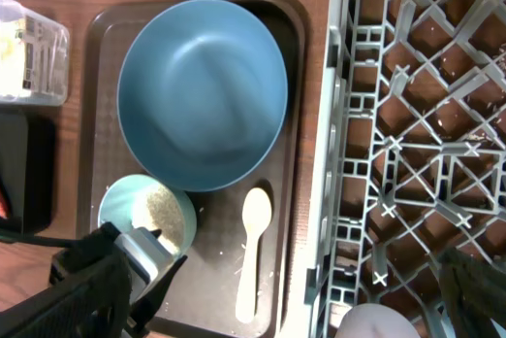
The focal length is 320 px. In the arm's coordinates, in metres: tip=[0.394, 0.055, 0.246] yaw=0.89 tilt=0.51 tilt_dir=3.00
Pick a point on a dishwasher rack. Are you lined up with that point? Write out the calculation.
Dishwasher rack: pixel (453, 155)
Going straight down, the gripper lands at: (344, 198)
Offset right in the picture ≈ 0.101 m
Offset up in the picture ≈ 0.045 m
Picture right, in the arm's axes = (cos(yaw), sin(yaw)) = (cos(0.89), sin(0.89)) = (0.629, 0.777)
Picture up, in the arm's axes = (-sin(yaw), cos(yaw)) = (-0.777, 0.629)
Move = offset right · picture right + offset up · picture up = 0.101 · (0.629, 0.777) + 0.045 · (-0.777, 0.629) = (0.029, 0.107) m
New position = tip + move = (0.394, 0.055) + (0.029, 0.107) = (0.423, 0.162) m
Distance to move = √(0.029² + 0.107²) = 0.111 m
Lined up (within 0.02 m)? 0.111 ≥ 0.02, so no
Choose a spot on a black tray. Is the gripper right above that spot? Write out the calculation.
Black tray: pixel (195, 316)
Going straight down, the gripper lands at: (344, 198)
Offset right in the picture ≈ -0.181 m
Offset up in the picture ≈ -0.156 m
Picture right, in the arm's axes = (cos(yaw), sin(yaw)) = (cos(0.89), sin(0.89)) = (0.629, 0.777)
Picture up, in the arm's axes = (-sin(yaw), cos(yaw)) = (-0.777, 0.629)
Move = offset right · picture right + offset up · picture up = -0.181 · (0.629, 0.777) + (-0.156) · (-0.777, 0.629) = (0.007, -0.239) m
New position = tip + move = (0.394, 0.055) + (0.007, -0.239) = (0.401, -0.184) m
Distance to move = √(0.007² + (-0.239)²) = 0.239 m
Lined up (within 0.02 m)? 0.239 ≥ 0.02, so no
